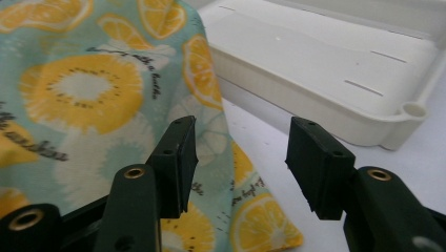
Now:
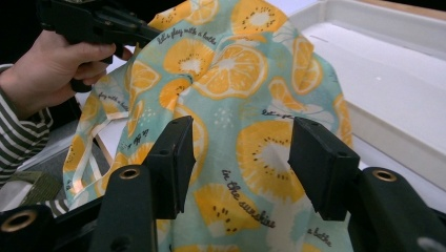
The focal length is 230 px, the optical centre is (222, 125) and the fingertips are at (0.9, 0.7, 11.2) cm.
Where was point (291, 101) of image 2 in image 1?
[142, 43]
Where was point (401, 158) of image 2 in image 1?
[292, 108]
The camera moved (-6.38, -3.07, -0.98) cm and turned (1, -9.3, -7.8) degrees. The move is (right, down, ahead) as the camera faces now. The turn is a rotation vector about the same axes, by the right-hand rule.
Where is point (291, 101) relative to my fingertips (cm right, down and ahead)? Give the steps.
Match in image 1: (142, 43)
Lens distortion: small
With the camera's turn undone = (142, 43) rotated by (-1, 9.3, 7.8) degrees = (193, 43)
Parallax in x = 193 - 291 = -98 px
Pixels from centre = 193 - 222 = -29 px
Depth = (focal length * move right - pixels from centre * move ahead) / parallax = (230 * (-6.38) - (-29) * (-0.98)) / (-98) = (-1467.4 - 28.42) / (-98) = -1495.82 / (-98) = 15.3 cm
Right of the camera = (x - centre x) * depth / focal length = (291 - 222) * 15.3 / 230 = 4.6 cm
Down from the camera = (y - centre y) * depth / focal length = (101 - 125) * 15.3 / 230 = -1.6 cm
From the fingertips = (right, down, depth) - fingertips = (4.6, -1.6, 15.3) - (0.9, 0.7, 11.2) = (3.7, -2.3, 4.1) cm
Between the fingers? no
